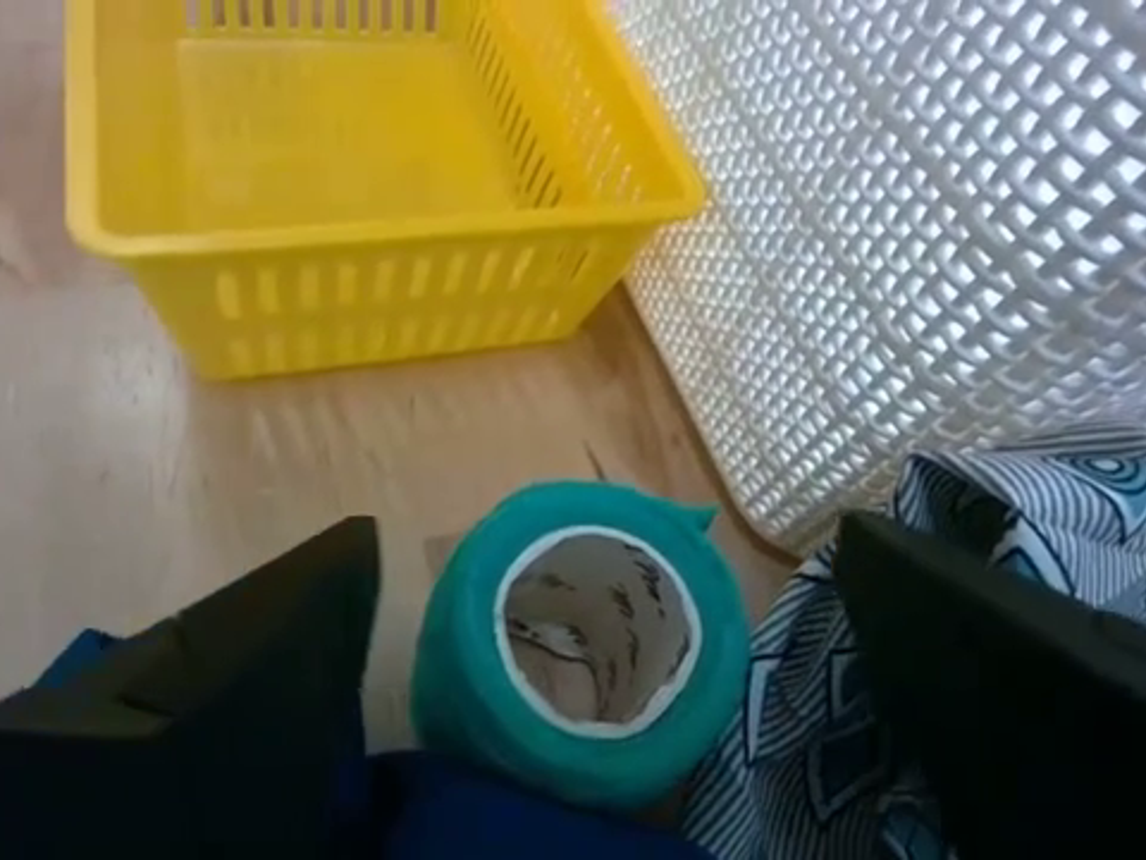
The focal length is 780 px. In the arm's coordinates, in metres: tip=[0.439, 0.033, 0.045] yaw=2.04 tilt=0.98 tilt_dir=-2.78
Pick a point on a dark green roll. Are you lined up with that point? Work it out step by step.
Dark green roll: at (583, 643)
Where the gripper would land, going straight down: (611, 593)
Error right in the picture ≈ 0.003 m
Error up in the picture ≈ 0.006 m, after correcting for the viewing angle (in raw pixels, the point is below the landing spot)
Picture right, in the arm's axes = (cos(yaw), sin(yaw)) = (cos(2.04), sin(2.04)) = (-0.452, 0.892)
Picture up, in the arm's axes = (-sin(yaw), cos(yaw)) = (-0.892, -0.452)
Move = error right × picture right + error up × picture up = 0.003 × (-0.452, 0.892) + 0.006 × (-0.892, -0.452) = (-0.007, 0.000) m
Goal = tip + move = (0.439, 0.033) + (-0.007, 0.000) = (0.432, 0.033) m
Distance to move = √((-0.007)² + 0.000²) = 0.007 m
Lined up (within 0.02 m)? 0.007 < 0.02, so yes
